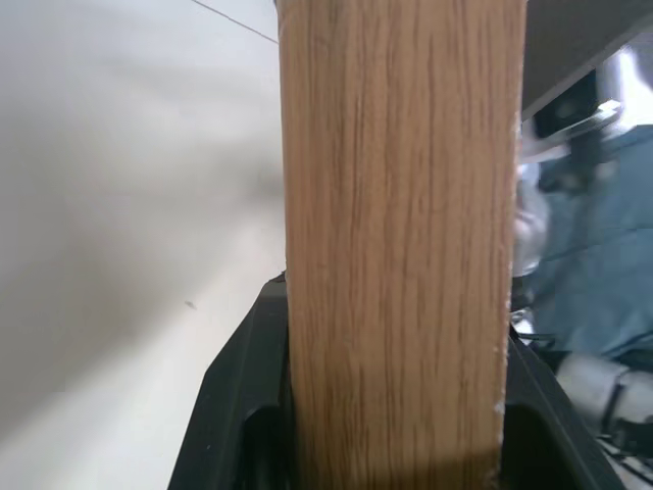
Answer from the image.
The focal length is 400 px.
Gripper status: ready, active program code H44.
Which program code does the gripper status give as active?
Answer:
The active program code is H44.
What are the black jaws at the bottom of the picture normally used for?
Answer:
Gripping and holding objects
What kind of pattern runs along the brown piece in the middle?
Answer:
Lengthwise wood grain streaks
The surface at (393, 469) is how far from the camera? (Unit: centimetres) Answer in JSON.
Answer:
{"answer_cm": 5.9}
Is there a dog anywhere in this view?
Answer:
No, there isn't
